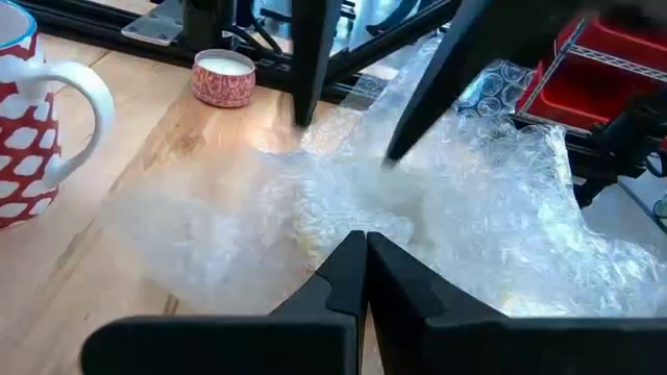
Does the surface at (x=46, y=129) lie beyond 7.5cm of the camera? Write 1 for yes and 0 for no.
1
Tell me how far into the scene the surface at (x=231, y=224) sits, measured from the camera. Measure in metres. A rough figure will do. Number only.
0.21
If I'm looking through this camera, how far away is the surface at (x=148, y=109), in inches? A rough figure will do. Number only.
10
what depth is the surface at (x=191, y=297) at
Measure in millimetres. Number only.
172
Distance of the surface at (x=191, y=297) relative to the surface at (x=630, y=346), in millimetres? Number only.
177
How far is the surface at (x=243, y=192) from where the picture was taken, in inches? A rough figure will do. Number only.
9
